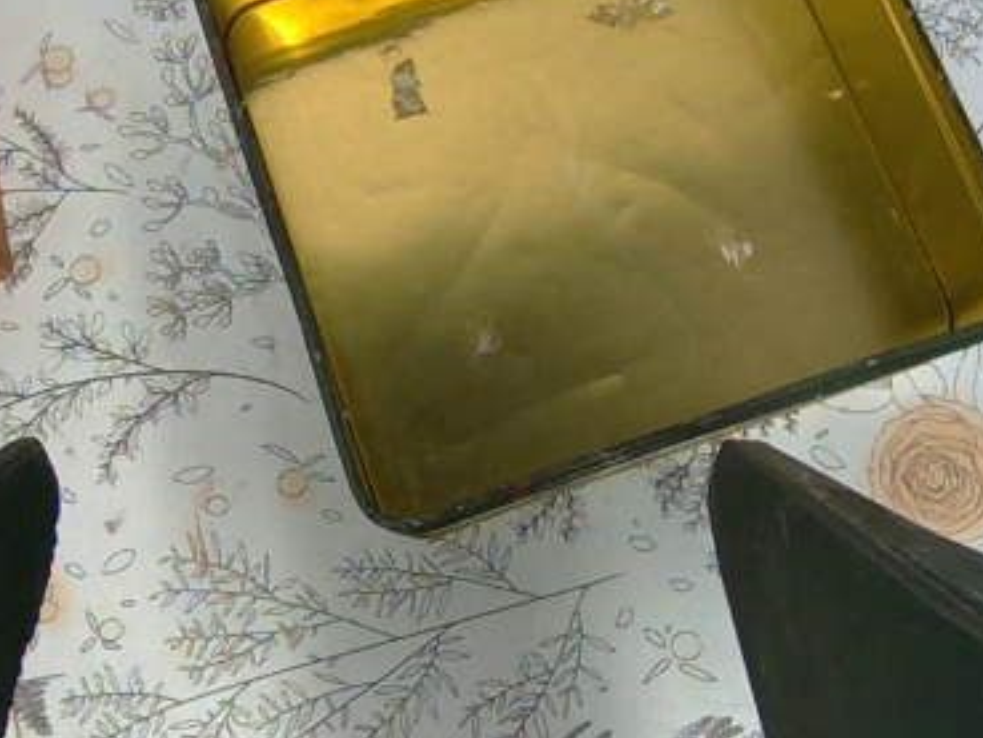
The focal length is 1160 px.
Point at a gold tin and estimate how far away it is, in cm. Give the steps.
Location: (627, 187)
Endpoints: (277, 242), (916, 19)
Apparent span = sqrt((916 - 277)**2 + (242 - 19)**2) = 677 px
Physical span ~ 18.0 cm
Depth = focal length * physical span / apparent span = 1160 * 18.0 / 677 = 30.8 cm
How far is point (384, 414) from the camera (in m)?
0.324
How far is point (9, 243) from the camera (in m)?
0.345
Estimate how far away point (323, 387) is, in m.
0.278
